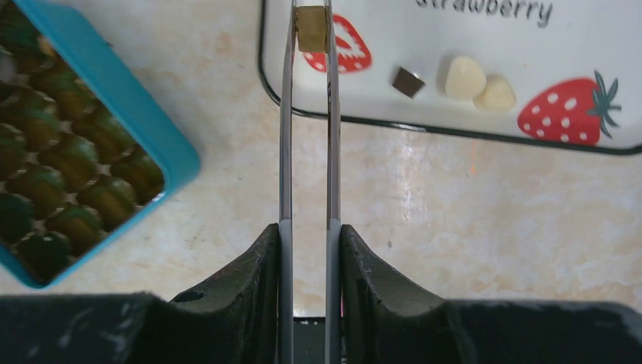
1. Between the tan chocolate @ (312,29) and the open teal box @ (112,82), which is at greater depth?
It would be the open teal box.
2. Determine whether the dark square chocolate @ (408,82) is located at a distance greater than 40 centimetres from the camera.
No
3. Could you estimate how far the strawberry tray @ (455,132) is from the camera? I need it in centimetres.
It's 28.1 centimetres away.
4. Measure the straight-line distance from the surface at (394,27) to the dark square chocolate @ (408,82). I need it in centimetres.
I get 4.7 centimetres.
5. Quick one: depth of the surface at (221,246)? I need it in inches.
Close to 13.2 inches.
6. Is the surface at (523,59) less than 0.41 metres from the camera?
Yes
